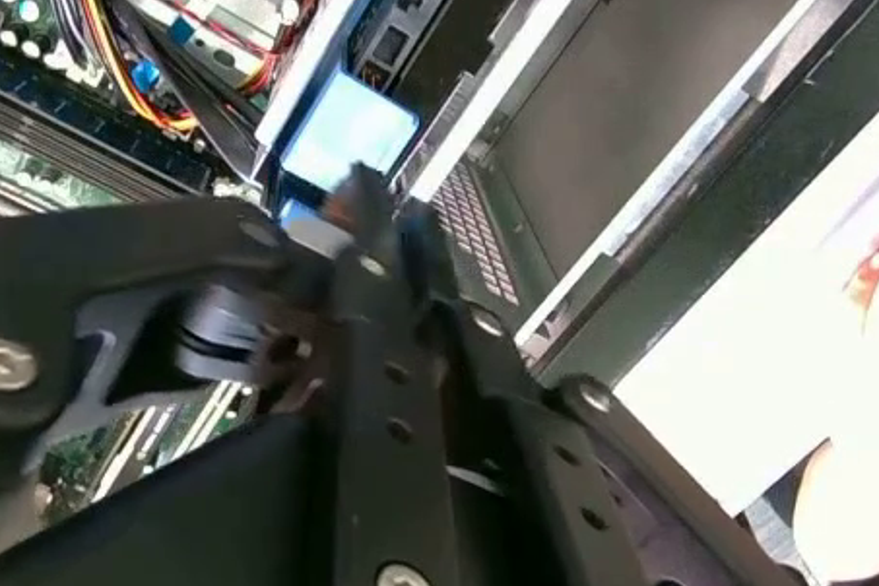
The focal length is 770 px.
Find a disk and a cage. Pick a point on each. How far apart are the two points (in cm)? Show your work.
Disk: pixel (346, 134), depth: about 17.5 cm
Cage: pixel (641, 47), depth: about 24.6 cm
Gap across the image: about 10.5 cm
Depth gap = 24.6 - 17.5 = 7.1 cm
Straight-line distance = sqrt(gap across the image^2 + depth gap^2) = sqrt(10.5^2 + 7.1^2) = 12.7 cm
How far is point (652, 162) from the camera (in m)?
0.213
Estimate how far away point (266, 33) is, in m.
0.267
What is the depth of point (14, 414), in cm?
6.9
